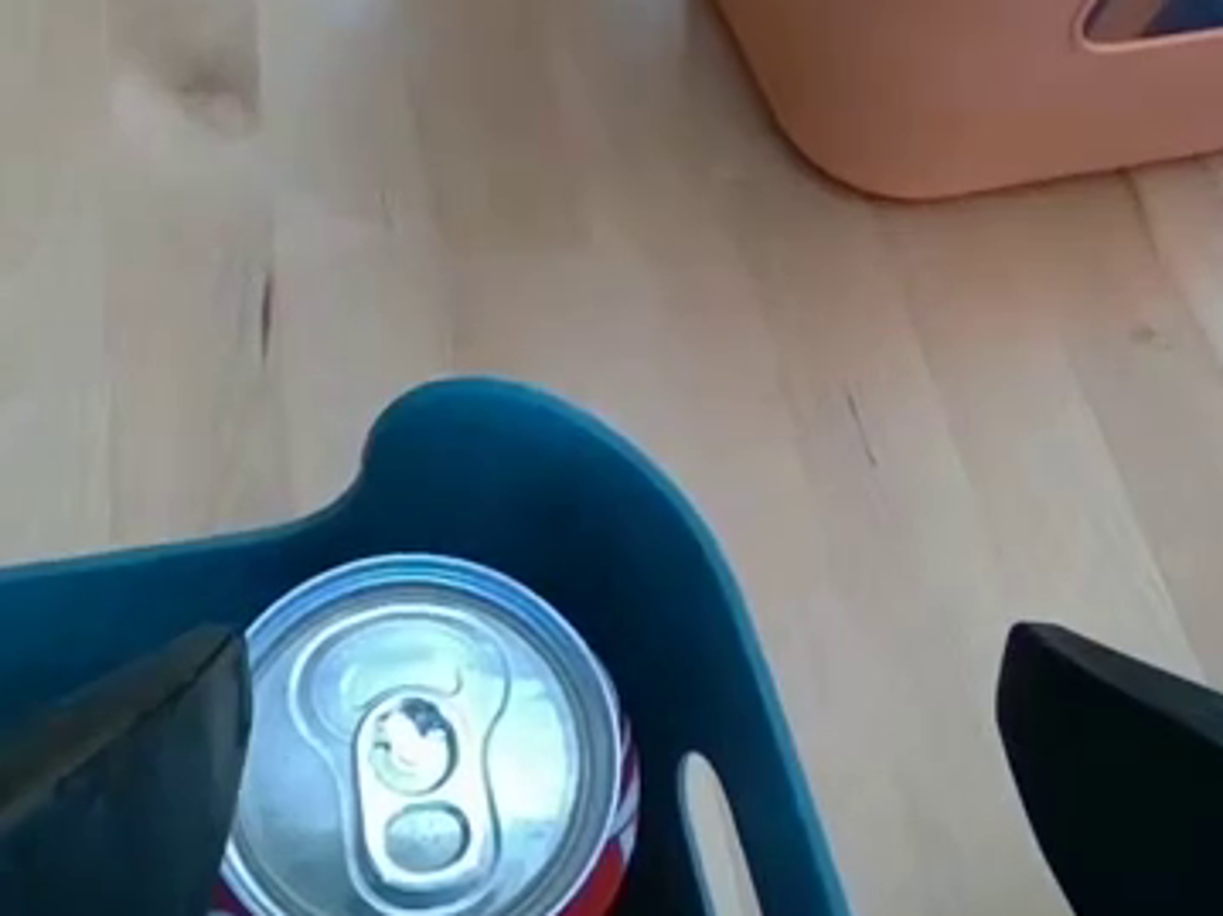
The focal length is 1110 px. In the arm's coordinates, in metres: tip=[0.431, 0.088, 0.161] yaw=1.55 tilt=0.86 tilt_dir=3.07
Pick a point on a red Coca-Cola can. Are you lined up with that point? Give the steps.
Red Coca-Cola can: pixel (427, 784)
Where the gripper would land if it went straight down: (601, 793)
Offset right in the image ≈ -0.023 m
Offset up in the image ≈ 0.000 m
Image right, in the arm's axes = (cos(yaw), sin(yaw)) = (cos(1.55), sin(1.55)) = (0.021, 1.000)
Image up, in the arm's axes = (-sin(yaw), cos(yaw)) = (-1.000, 0.021)
Move = offset right × image right + offset up × image up = -0.023 × (0.021, 1.000) + 0.000 × (-1.000, 0.021) = (0.000, -0.023) m
Goal = tip + move = (0.431, 0.088) + (0.000, -0.023) = (0.431, 0.065) m
Distance to move = √(0.000² + (-0.023)²) = 0.023 m
Lined up (within 0.02 m)? 0.023 ≥ 0.02, so no
